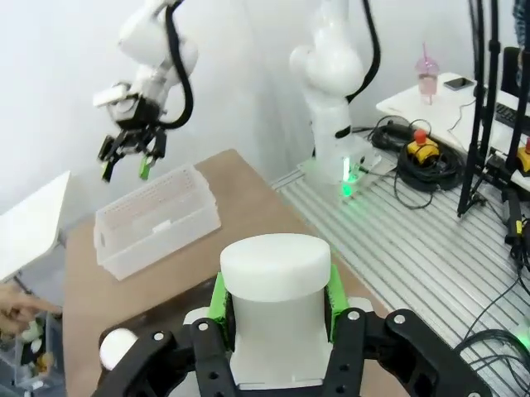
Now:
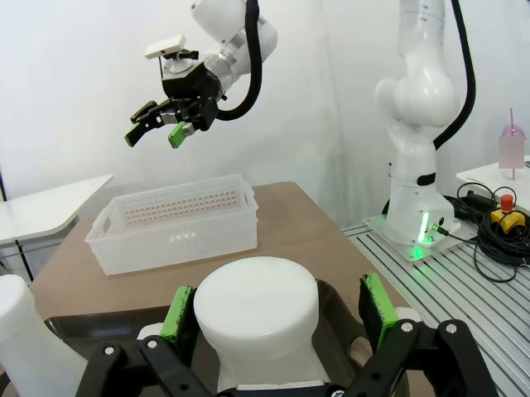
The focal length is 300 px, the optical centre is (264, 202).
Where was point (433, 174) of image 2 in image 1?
[348, 127]
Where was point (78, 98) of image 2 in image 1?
[15, 111]
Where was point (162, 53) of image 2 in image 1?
[110, 103]
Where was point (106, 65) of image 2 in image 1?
[32, 73]
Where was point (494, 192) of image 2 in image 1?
[411, 123]
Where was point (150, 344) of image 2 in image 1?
on the gripper
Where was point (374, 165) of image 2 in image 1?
[302, 96]
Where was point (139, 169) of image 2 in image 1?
[90, 157]
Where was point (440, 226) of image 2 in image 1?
[362, 164]
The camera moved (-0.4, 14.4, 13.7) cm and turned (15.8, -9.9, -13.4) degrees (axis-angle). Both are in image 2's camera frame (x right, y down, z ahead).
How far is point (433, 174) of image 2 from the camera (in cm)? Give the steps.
Same point in image 1: (348, 127)
Lens distortion: too large to triangulate
Depth ≈ 61.1 cm
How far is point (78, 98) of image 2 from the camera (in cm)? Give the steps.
Same point in image 1: (15, 111)
Lens distortion: too large to triangulate
Depth ≈ 115.6 cm
